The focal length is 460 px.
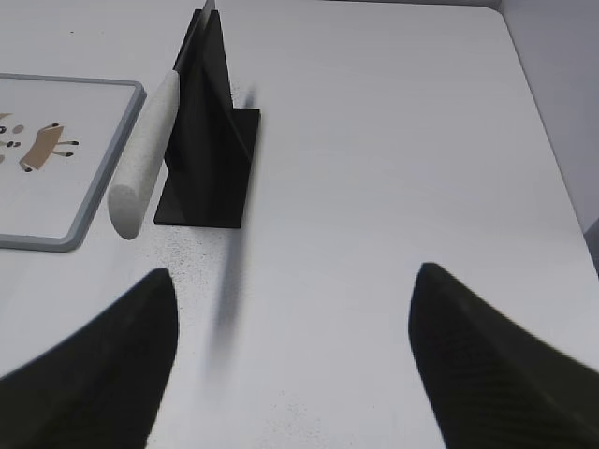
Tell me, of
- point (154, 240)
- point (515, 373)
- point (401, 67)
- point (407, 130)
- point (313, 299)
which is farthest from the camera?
point (401, 67)

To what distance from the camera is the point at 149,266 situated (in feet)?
1.27

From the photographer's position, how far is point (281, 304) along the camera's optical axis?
36.8 centimetres

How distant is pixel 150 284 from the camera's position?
103 millimetres

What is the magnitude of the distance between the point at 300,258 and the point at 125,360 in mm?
312

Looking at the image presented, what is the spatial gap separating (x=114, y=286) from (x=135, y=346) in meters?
0.31

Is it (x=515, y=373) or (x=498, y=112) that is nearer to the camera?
(x=515, y=373)

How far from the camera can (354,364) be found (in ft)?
1.12

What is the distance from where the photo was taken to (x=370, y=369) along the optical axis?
0.34m

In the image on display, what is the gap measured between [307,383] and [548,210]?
27.2 cm

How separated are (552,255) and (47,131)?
49.5 cm

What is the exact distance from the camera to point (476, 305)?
0.09 meters

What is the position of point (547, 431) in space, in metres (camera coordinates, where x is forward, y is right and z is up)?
(0.065, 0.035, -0.032)

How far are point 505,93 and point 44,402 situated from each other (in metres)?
0.55

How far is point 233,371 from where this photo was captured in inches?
13.25

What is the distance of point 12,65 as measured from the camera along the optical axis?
1.779 ft

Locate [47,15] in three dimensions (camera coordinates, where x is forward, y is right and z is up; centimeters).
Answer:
(60.3, -33.1, 25.0)

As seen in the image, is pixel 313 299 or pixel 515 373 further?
pixel 313 299

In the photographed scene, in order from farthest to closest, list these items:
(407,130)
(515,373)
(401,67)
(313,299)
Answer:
(401,67)
(407,130)
(313,299)
(515,373)

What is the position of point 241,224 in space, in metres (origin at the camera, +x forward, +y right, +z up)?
(0.414, -0.054, -0.016)

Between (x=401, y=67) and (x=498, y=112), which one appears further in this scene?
(x=401, y=67)

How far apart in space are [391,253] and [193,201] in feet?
0.57

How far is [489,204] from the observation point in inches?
16.93
